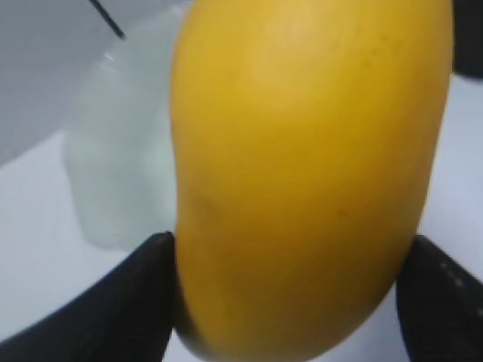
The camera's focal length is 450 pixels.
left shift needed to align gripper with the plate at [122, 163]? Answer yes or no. Yes.
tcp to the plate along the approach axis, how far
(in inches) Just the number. 8.0
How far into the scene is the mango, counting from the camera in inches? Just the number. 2.9
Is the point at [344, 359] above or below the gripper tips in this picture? Below.
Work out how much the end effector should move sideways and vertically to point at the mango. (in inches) 0.1 to the right, then 2.1 up
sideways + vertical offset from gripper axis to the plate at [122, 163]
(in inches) 4.6 to the left, then 2.1 down
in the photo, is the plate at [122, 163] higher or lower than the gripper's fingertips Higher.
